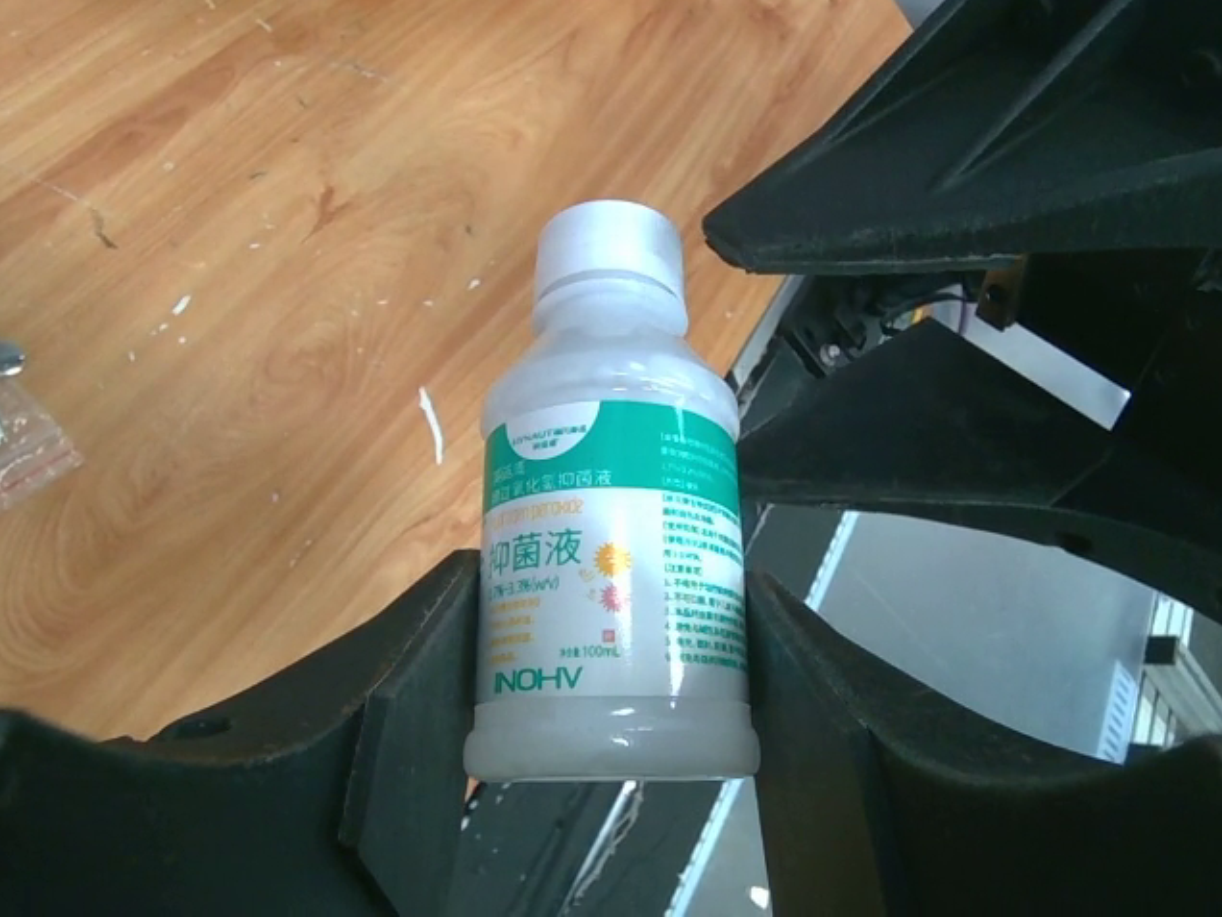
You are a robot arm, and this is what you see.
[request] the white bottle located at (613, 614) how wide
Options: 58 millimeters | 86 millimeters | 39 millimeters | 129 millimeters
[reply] 39 millimeters
